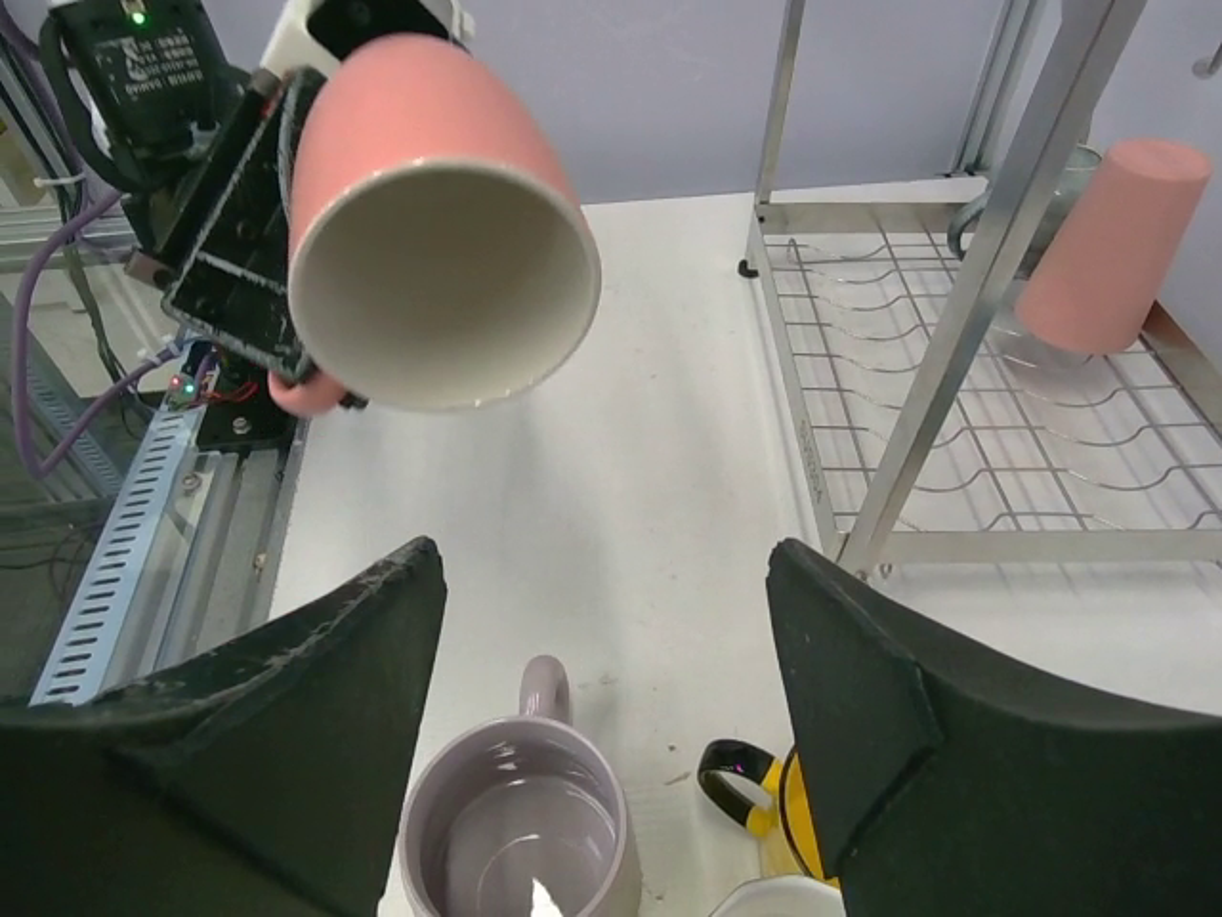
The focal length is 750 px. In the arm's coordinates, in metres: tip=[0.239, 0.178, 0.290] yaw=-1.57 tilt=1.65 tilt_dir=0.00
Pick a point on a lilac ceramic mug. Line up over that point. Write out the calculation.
Lilac ceramic mug: at (516, 833)
Going straight down, the gripper lands at: (617, 852)
Offset right in the picture ≈ -0.051 m
Offset up in the picture ≈ 0.032 m
Picture right, in the arm's axes = (cos(yaw), sin(yaw)) = (cos(-1.57), sin(-1.57)) = (0.001, -1.000)
Picture up, in the arm's axes = (-sin(yaw), cos(yaw)) = (1.000, 0.001)
Move = offset right × picture right + offset up × picture up = -0.051 × (0.001, -1.000) + 0.032 × (1.000, 0.001) = (0.032, 0.051) m
New position = tip + move = (0.239, 0.178) + (0.032, 0.051) = (0.271, 0.229) m
Length of the move = √(0.032² + 0.051²) = 0.060 m
Lined up to begin with (within 0.02 m)? 0.060 ≥ 0.02, so no
